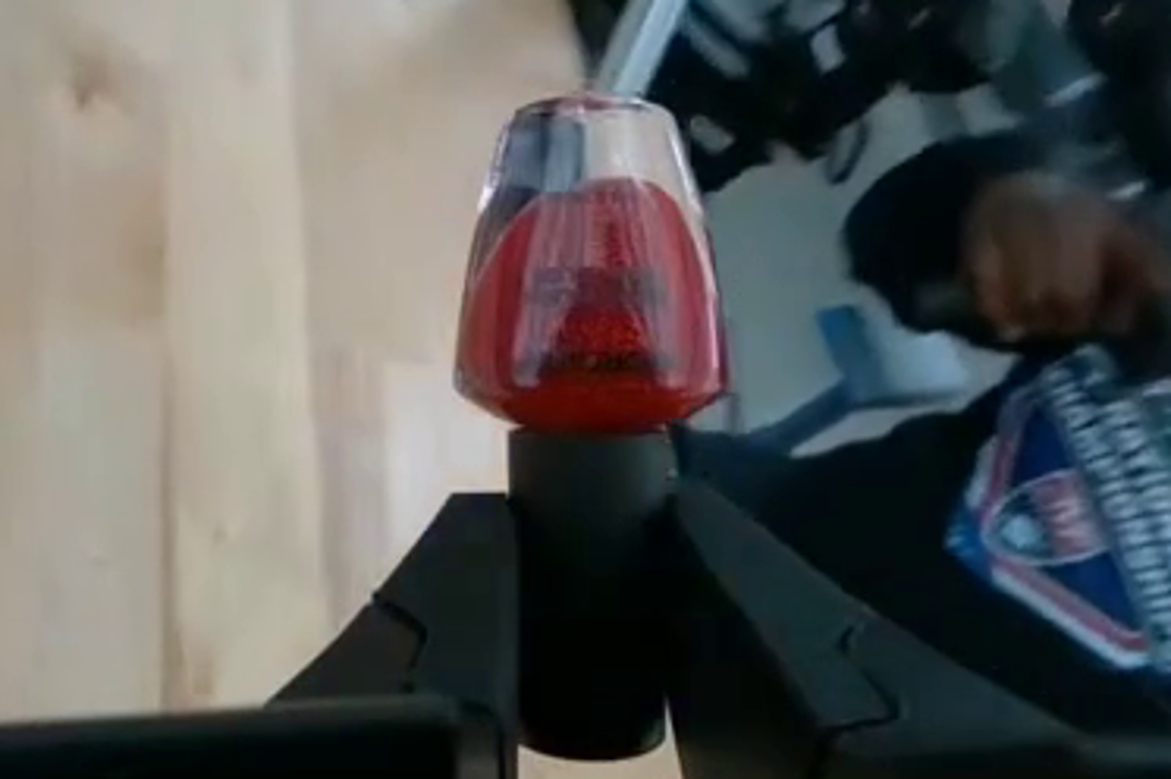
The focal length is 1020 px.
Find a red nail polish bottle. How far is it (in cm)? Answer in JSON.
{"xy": [591, 290], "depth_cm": 9.1}
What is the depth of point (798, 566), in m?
0.08
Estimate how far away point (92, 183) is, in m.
0.26
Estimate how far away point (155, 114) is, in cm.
28.9
